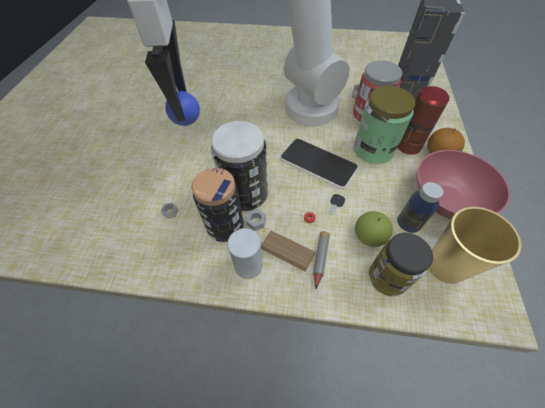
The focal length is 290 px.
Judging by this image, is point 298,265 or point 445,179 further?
point 445,179

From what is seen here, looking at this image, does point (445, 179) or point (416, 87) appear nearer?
point (445, 179)

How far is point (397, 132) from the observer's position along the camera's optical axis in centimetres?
54.0

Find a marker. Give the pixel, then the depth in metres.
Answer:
(321, 257), 0.480 metres

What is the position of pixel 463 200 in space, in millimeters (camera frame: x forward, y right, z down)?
(555, 360, -6)

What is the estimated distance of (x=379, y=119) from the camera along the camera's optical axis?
1.721 feet

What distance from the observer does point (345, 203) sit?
0.561 metres

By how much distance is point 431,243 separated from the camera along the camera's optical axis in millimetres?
512

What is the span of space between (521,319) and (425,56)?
51.3cm

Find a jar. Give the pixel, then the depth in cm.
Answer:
(243, 160), 44.1 cm

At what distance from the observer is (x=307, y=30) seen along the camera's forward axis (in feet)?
1.687

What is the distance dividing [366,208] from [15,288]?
1.665 metres

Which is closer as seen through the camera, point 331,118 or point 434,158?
point 434,158

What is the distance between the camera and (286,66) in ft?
2.079

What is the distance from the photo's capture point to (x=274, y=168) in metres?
0.613

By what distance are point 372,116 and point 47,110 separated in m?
0.768

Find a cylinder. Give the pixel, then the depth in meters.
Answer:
(246,253), 0.412 meters

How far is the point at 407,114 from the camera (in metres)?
0.515

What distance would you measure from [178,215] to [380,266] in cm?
36.2

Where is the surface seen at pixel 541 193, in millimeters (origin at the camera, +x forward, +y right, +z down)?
(1649, 1508, -59)
